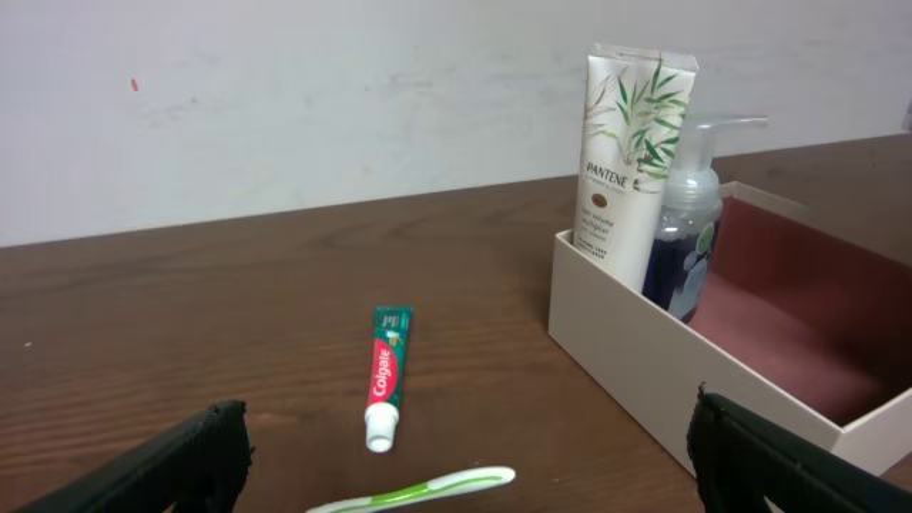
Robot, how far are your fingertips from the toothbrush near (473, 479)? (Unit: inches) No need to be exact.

7 in

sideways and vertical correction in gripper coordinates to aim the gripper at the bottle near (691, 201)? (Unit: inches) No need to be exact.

6 in to the right, then 1 in down

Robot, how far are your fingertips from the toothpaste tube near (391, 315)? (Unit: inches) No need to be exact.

12 in

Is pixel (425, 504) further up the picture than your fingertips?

no

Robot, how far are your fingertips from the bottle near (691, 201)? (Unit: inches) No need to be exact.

11 in

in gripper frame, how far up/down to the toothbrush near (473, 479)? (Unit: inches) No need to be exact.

6 in down

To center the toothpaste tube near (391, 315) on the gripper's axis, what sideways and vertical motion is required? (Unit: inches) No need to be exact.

2 in to the left, then 6 in down

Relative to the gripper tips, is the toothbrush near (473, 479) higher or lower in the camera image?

lower

